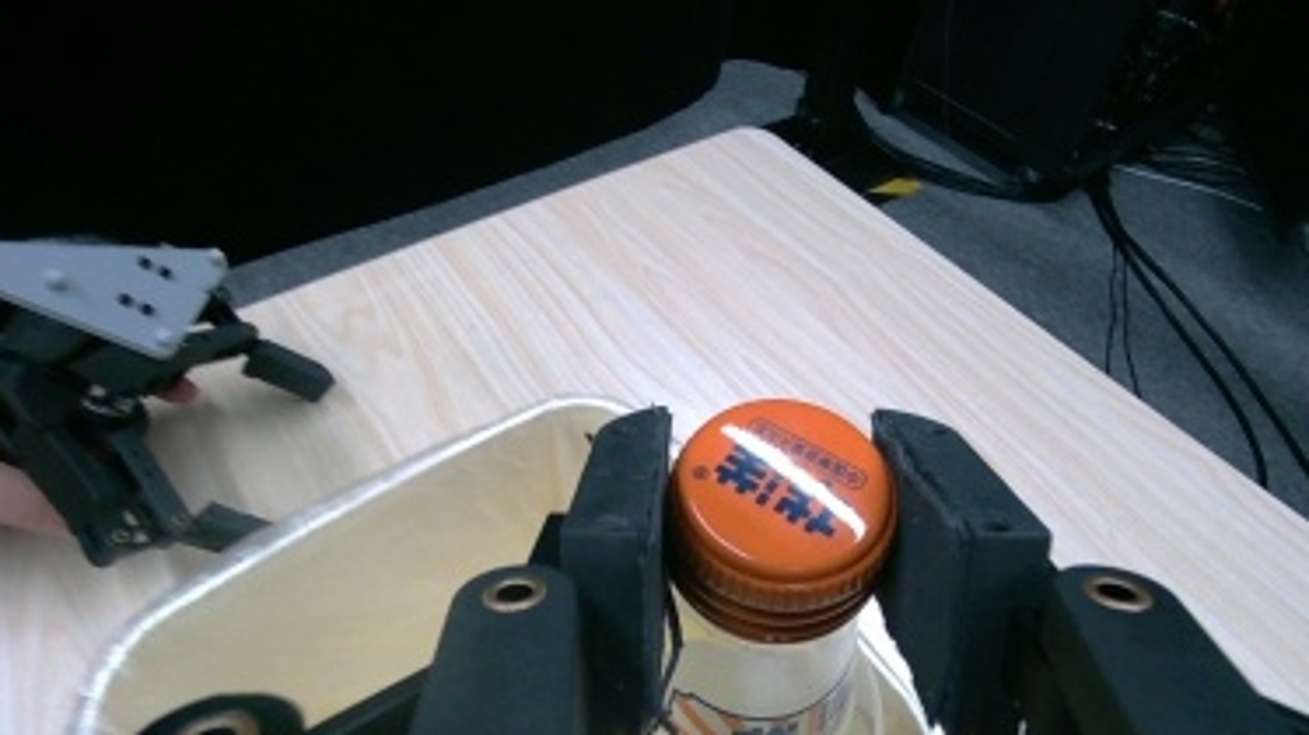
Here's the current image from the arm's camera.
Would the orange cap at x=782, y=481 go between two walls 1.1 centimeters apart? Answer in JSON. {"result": false}
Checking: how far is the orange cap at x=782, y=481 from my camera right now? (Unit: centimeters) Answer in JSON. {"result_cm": 8.9}
